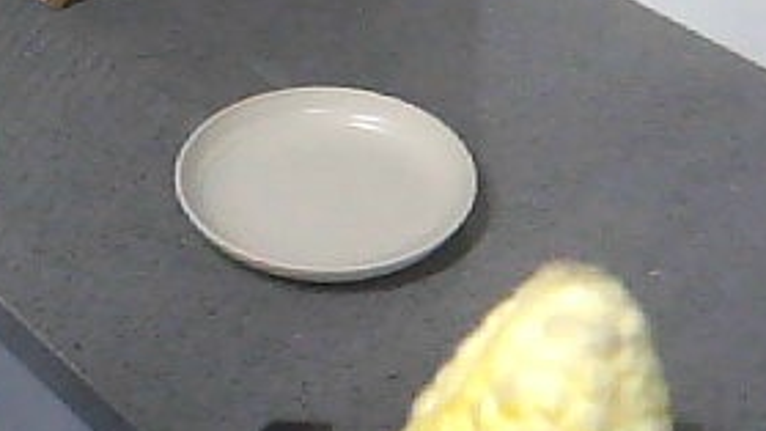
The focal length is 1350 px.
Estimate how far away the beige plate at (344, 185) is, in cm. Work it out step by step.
True span ≈ 19.1 cm
Edges: (174, 185), (479, 185)
Span in pixels = 479 − 174 = 305 px
Distance from the camera = focal length × true span ÷ span in pixels = 1350 × 19.1 ÷ 305 = 84.5 cm
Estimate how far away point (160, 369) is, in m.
0.74
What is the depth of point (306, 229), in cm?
83.6
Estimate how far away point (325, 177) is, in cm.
88.2
